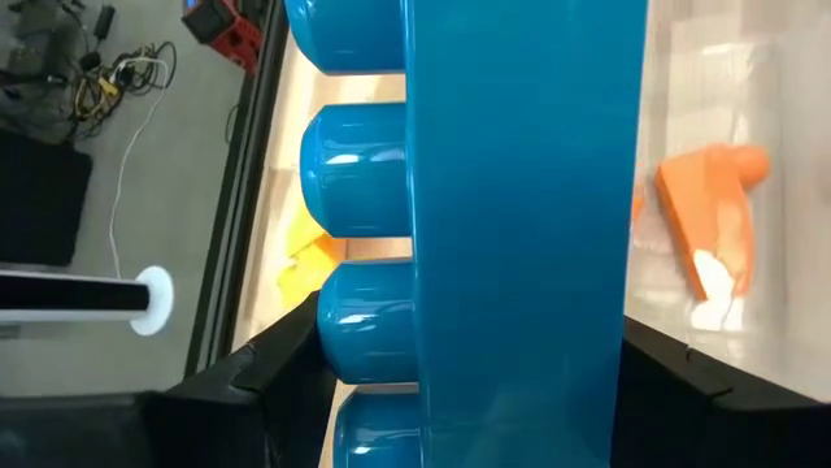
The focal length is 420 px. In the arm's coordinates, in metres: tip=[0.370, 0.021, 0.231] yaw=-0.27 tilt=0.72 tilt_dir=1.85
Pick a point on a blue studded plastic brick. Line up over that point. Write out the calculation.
Blue studded plastic brick: pixel (521, 222)
Where the gripper would land: (458, 311)
Gap right in the image ≈ 0.025 m
Gap up in the image ≈ 0.012 m
Image right, in the arm's axes = (cos(yaw), sin(yaw)) = (cos(-0.27), sin(-0.27)) = (0.964, -0.267)
Image up, in the arm's axes = (-sin(yaw), cos(yaw)) = (0.267, 0.964)
Move = gap right × image right + gap up × image up = 0.025 × (0.964, -0.267) + 0.012 × (0.267, 0.964) = (0.027, 0.005) m
Goal = tip + move = (0.370, 0.021) + (0.027, 0.005) = (0.397, 0.026) m
Length of the move = √(0.027² + 0.005²) = 0.027 m
Lined up already (within 0.02 m)? 0.027 ≥ 0.02, so no
